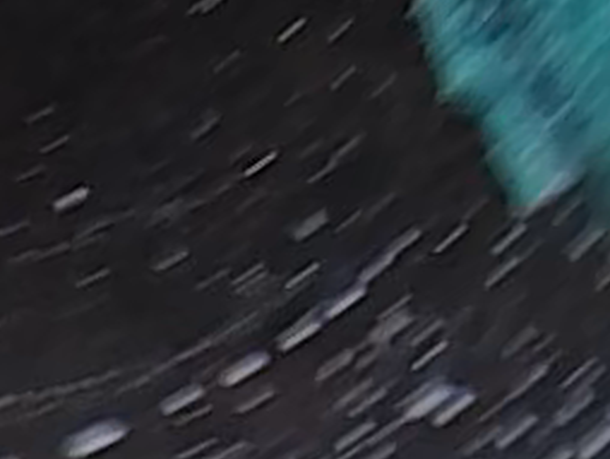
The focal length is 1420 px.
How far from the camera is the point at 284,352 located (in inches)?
17.36

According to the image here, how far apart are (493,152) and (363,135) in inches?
1.63

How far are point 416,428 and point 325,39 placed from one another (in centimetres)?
12.9

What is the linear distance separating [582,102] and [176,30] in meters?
0.131

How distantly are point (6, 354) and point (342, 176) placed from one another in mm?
120

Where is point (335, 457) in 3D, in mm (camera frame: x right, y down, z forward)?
(9, 70, 435)

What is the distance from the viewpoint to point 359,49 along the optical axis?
46.4 cm

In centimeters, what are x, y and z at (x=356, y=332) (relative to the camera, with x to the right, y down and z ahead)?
(1.6, 3.2, 44.4)

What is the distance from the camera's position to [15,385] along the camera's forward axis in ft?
1.427

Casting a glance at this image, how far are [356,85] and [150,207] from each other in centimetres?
7.8

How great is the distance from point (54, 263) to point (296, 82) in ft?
0.320

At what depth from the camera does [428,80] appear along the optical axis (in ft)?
1.515

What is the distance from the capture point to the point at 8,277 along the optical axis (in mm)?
443

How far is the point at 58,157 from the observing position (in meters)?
0.452

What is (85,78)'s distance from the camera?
0.458 m

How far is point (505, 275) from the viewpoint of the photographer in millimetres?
452

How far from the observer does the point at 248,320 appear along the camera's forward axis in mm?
443

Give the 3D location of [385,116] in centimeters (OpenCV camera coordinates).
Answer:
(2.6, -3.6, 45.9)
